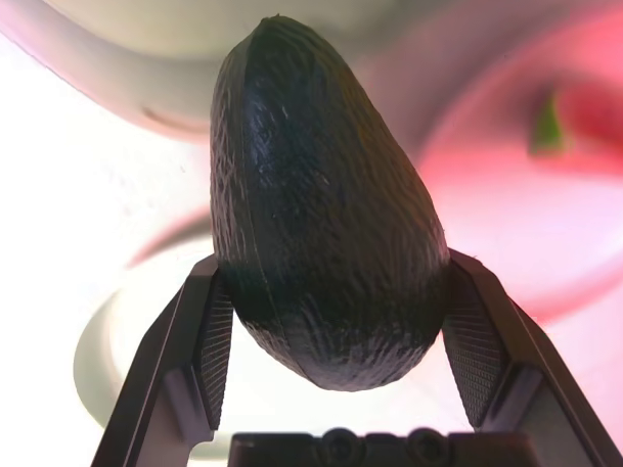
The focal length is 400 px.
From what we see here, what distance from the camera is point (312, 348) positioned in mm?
95

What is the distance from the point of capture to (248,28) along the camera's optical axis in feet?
0.544

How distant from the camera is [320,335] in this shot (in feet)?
0.303

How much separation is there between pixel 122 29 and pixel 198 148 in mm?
58

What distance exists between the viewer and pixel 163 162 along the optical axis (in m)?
0.194

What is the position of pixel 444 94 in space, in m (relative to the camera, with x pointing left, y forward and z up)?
(-0.065, 0.197, 0.068)

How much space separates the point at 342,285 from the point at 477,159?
161mm

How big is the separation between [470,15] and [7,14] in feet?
0.622

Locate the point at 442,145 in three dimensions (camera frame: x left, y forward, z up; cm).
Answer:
(-6.8, 21.1, 4.6)

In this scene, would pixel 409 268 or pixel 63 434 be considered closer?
pixel 409 268

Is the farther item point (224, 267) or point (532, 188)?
point (532, 188)

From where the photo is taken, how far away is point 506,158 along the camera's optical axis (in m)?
0.219

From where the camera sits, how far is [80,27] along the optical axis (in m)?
0.156

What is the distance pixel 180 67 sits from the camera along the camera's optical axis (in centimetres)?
17.0

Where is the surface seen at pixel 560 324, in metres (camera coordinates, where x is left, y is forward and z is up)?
(-0.194, 0.316, -0.071)

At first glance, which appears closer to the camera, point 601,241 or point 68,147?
point 68,147

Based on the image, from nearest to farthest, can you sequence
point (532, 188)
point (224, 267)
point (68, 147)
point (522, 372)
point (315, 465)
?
1. point (315, 465)
2. point (522, 372)
3. point (224, 267)
4. point (68, 147)
5. point (532, 188)

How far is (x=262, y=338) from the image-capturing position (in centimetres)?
10.4

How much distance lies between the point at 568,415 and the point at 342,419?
0.289m

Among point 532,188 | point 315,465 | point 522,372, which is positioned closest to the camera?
point 315,465

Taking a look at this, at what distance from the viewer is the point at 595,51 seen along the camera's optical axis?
0.196 metres

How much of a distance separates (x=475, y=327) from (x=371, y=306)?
27mm

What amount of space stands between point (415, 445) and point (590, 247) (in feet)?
0.881
